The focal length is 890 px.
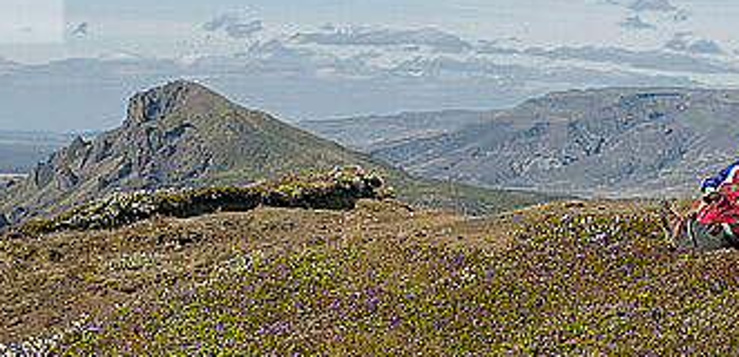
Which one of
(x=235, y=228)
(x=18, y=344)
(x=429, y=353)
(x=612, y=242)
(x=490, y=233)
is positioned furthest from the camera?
(x=235, y=228)

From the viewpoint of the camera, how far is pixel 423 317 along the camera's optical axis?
14023mm

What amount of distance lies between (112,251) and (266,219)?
18.5 ft

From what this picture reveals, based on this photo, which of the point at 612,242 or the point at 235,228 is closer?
the point at 612,242

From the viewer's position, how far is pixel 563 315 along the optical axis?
12856 mm

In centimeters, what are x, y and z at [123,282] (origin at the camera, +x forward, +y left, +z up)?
(2437, 668, -284)

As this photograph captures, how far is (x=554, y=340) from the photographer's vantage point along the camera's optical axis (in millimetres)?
12193

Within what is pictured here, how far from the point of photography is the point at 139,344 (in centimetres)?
1535

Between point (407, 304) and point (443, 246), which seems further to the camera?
point (443, 246)

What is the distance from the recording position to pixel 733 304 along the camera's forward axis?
11.8 m

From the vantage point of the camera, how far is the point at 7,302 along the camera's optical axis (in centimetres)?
2336

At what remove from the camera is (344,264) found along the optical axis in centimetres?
1848

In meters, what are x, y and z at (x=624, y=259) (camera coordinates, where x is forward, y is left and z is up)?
(14.48, -4.19, -1.34)

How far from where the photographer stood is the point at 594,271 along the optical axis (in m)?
14.4

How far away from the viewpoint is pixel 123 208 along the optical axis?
31.0 meters

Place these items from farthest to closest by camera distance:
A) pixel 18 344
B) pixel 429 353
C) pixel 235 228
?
pixel 235 228 → pixel 18 344 → pixel 429 353

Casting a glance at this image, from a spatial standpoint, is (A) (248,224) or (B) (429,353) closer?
(B) (429,353)

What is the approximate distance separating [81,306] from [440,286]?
11.5 m

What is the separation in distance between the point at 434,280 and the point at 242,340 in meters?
3.69

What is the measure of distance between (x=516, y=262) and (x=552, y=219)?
158 inches

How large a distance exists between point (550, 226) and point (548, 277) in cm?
408

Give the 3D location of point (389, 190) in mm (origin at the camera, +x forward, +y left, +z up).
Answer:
(38523, -878, -545)

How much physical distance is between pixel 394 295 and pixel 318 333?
73.8 inches
